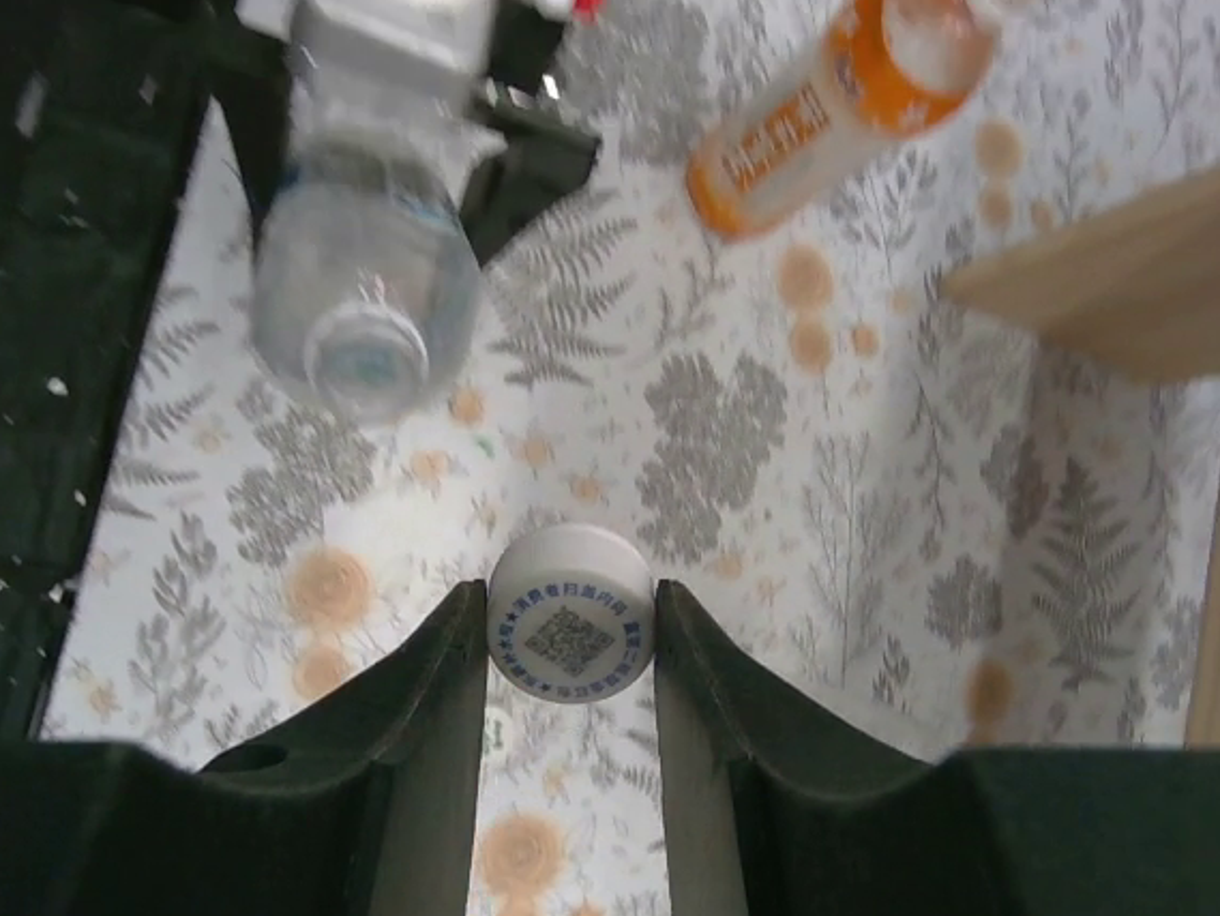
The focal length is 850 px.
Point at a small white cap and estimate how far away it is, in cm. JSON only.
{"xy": [569, 608], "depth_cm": 14.2}
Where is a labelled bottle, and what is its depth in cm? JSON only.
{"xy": [897, 61], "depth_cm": 31.9}
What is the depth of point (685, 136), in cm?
48.6
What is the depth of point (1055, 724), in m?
0.553
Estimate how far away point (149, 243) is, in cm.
40.0
